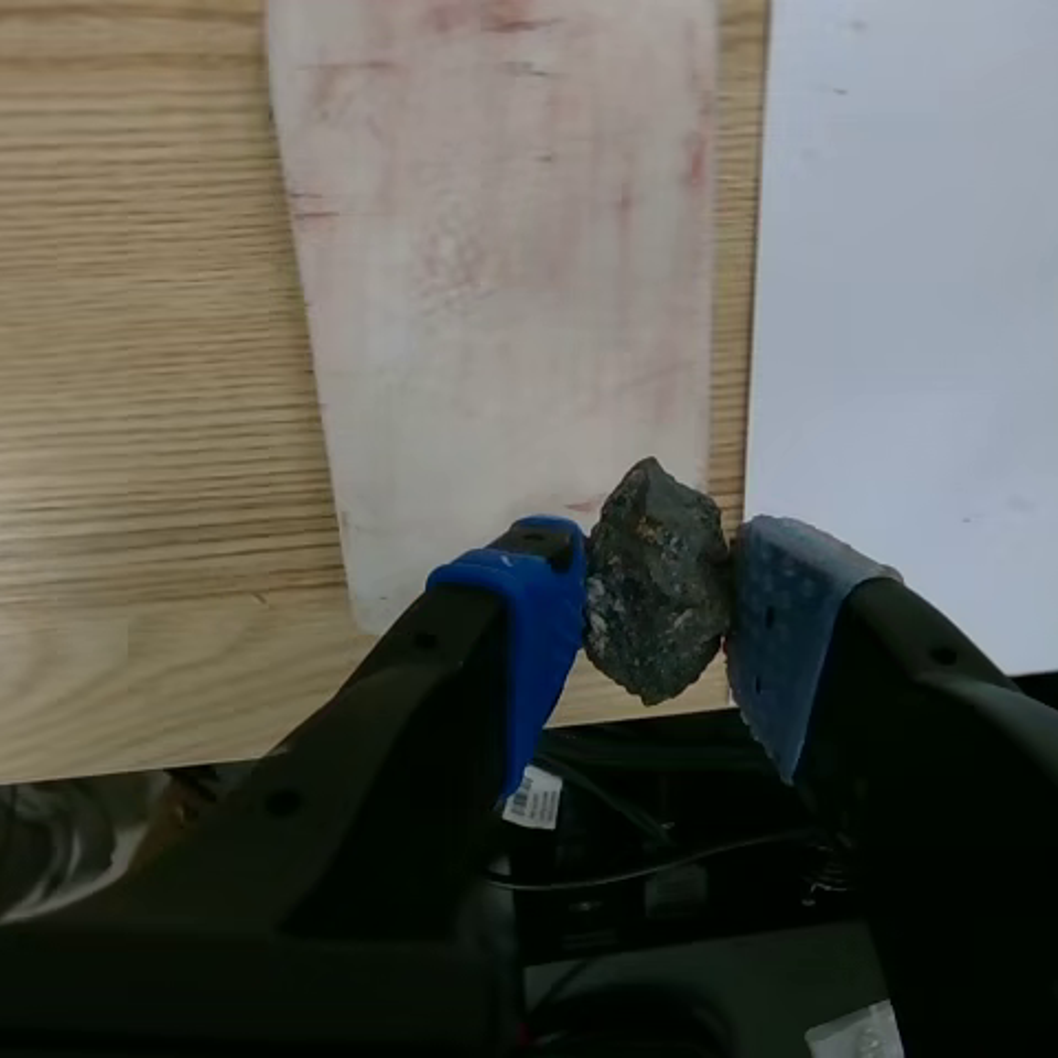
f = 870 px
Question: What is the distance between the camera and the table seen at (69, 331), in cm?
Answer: 13.0

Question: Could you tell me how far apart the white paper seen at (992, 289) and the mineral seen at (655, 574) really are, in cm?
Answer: 8.2

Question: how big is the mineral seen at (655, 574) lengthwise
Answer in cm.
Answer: 3.8

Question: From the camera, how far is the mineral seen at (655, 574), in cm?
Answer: 12.8

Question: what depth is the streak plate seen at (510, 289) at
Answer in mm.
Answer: 126

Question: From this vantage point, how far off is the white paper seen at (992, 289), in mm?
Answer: 151

